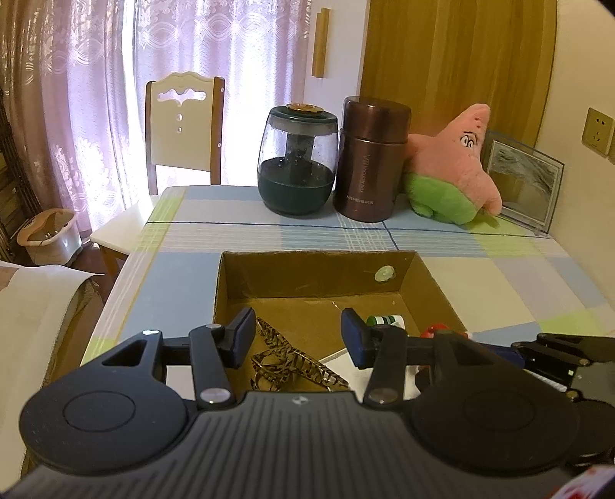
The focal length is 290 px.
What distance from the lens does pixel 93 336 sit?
236mm

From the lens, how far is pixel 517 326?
11.45 inches

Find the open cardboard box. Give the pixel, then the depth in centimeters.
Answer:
(315, 275), 30.2 centimeters

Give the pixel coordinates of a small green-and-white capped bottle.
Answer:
(384, 321)

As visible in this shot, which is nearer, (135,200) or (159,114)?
(159,114)

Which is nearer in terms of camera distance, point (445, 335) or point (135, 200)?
point (445, 335)

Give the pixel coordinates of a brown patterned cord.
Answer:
[292,359]

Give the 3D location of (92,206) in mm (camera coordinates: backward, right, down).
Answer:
(-1337, -1201, -218)

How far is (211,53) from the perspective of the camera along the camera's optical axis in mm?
1020

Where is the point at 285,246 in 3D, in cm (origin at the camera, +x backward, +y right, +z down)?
(-39.8, -1.9, 0.4)

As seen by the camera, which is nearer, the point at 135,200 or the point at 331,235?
the point at 331,235

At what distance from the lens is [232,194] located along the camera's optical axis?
0.499 m

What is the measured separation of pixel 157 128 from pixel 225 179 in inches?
17.75

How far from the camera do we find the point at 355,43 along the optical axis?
0.434 meters

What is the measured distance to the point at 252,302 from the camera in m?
0.301

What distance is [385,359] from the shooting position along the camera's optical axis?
77 millimetres

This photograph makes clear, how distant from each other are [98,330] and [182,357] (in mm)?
239

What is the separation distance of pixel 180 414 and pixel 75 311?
0.806m

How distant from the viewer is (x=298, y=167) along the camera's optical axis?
42.4 cm

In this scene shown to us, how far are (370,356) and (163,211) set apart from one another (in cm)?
43.4
